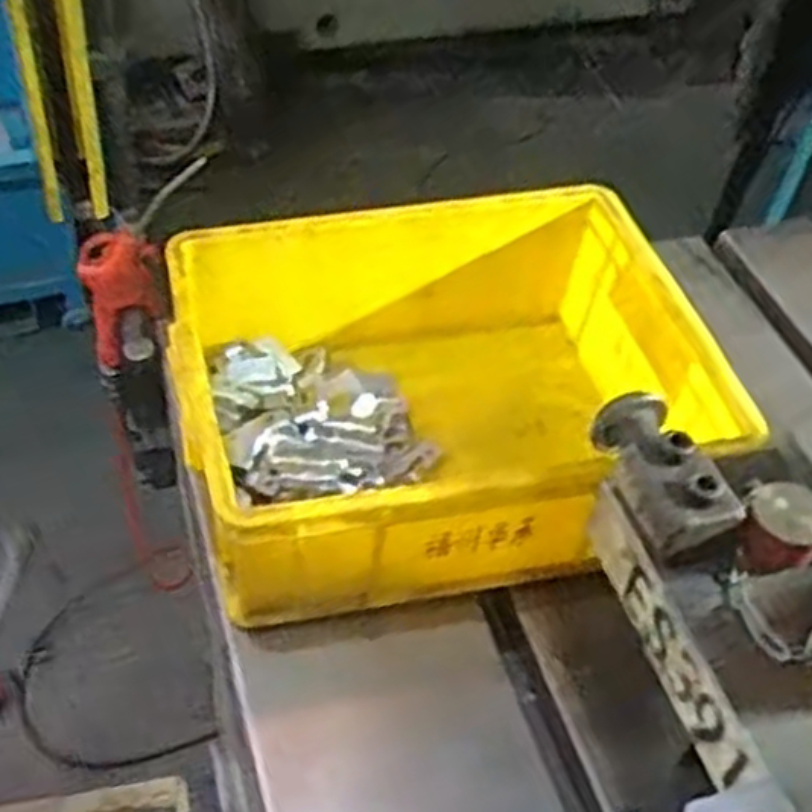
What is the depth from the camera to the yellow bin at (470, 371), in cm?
71.8
